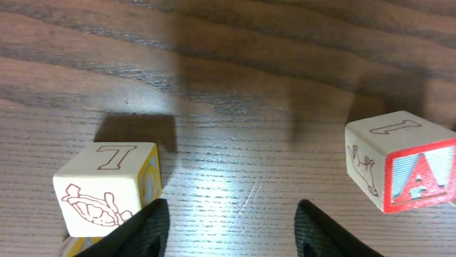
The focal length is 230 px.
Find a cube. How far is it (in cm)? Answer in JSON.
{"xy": [400, 146], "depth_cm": 8.5}
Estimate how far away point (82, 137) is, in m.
0.107
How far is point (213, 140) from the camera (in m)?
0.110
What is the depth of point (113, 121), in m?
0.104
